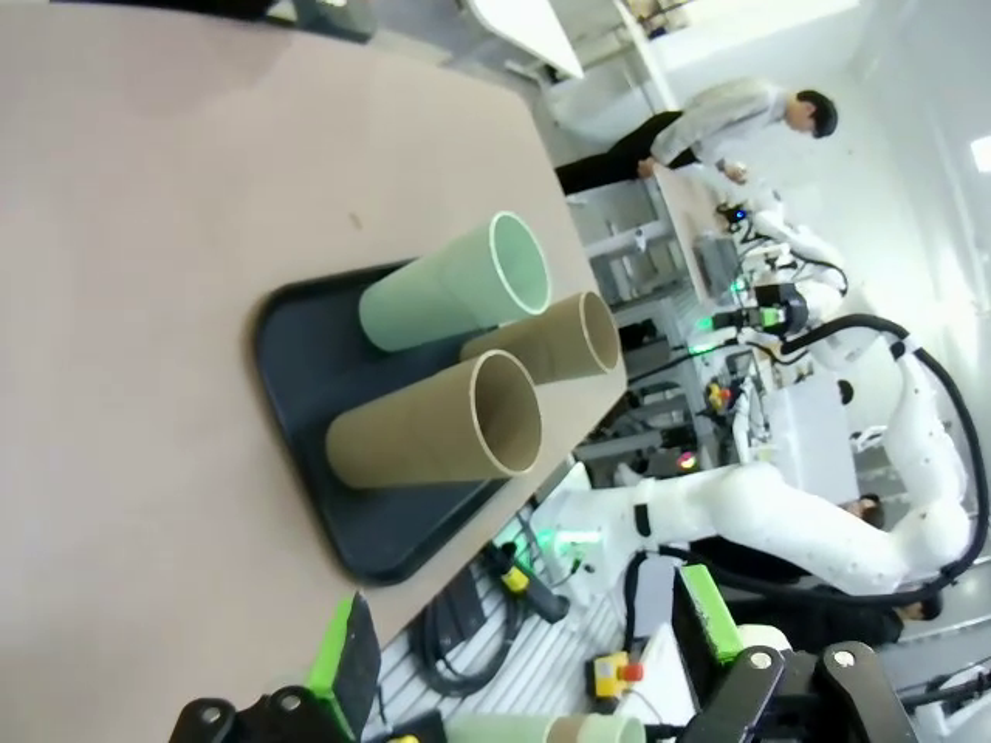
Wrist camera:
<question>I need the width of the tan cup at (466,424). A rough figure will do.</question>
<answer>It's about 7 centimetres across.</answer>
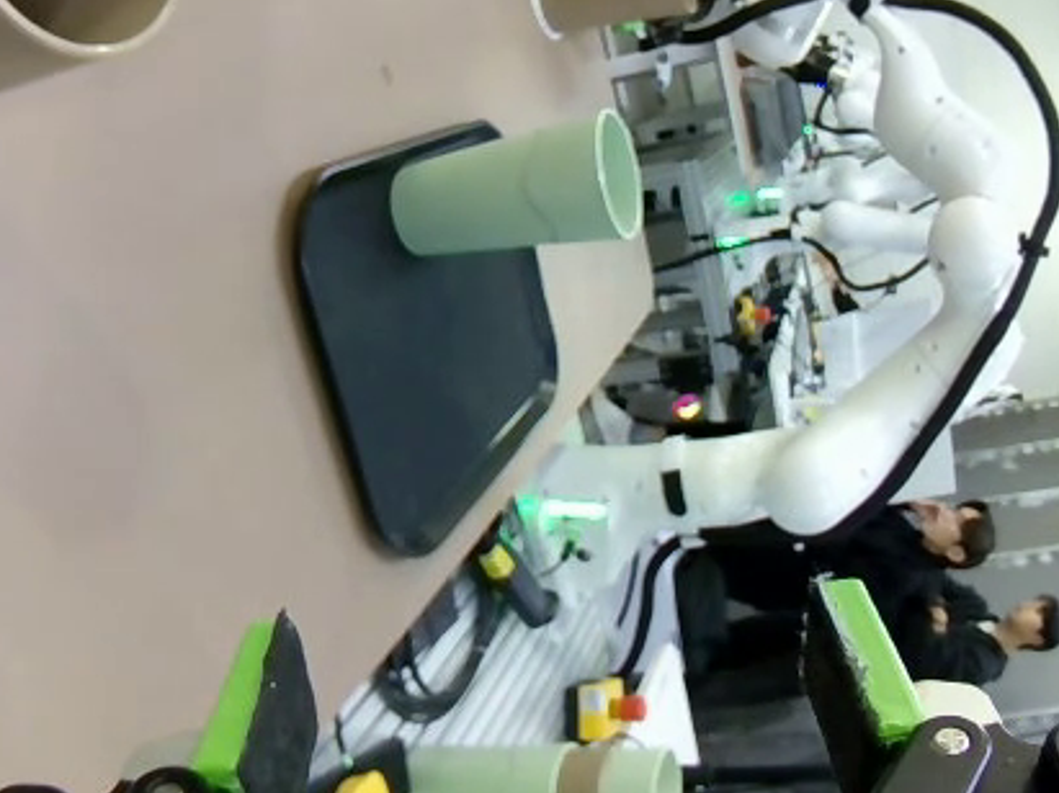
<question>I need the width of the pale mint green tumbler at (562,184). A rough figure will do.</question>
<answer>It's about 7 centimetres across.</answer>
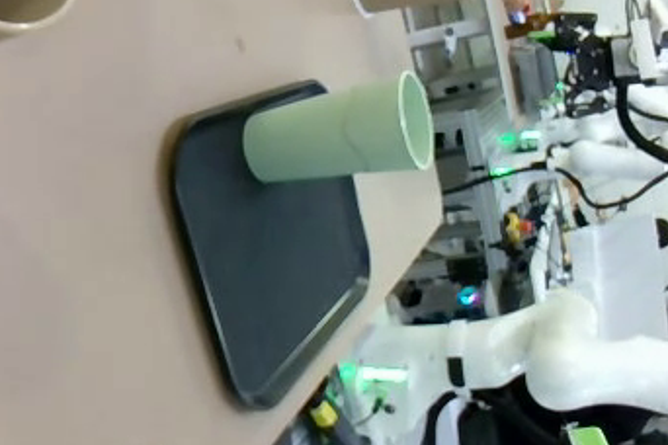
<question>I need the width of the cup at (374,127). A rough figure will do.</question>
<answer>It's about 7 centimetres across.</answer>
